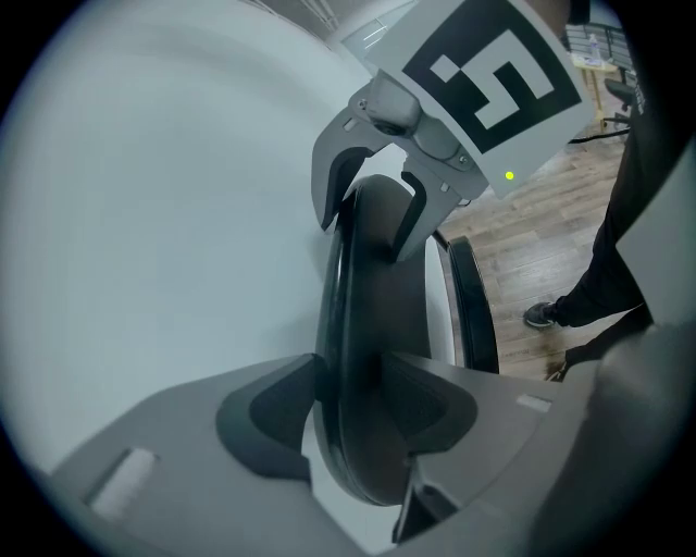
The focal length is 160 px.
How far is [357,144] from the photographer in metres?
0.089

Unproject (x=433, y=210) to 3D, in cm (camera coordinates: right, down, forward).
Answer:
(6.4, -4.7, 10.7)

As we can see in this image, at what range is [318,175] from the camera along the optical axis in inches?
4.63

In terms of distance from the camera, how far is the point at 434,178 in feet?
0.298

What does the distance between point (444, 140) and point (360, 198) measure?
77 millimetres

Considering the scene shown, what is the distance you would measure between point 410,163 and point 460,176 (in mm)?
33

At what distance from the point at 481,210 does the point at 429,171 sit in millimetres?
1295

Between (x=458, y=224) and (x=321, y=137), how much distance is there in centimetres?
125.8

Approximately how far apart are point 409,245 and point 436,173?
64 millimetres

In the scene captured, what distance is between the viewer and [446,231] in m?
1.060

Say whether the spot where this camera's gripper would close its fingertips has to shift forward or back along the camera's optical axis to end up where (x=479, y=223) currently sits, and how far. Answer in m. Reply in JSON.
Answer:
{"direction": "forward", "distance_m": 0.800}

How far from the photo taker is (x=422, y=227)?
12.3 centimetres

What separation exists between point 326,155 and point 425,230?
0.311ft

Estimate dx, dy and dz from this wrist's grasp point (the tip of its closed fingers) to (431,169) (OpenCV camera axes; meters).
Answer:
(0.044, -0.118, -0.026)

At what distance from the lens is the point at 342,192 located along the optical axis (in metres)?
0.131

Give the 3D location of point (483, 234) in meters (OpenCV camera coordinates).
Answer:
(0.885, -0.260, 0.865)

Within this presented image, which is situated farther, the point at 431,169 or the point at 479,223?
the point at 479,223

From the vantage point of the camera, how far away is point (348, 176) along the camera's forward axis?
131mm

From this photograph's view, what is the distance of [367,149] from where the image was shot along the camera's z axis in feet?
0.296

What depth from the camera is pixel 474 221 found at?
937 millimetres

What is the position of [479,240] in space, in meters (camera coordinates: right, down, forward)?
(0.847, -0.215, 0.871)
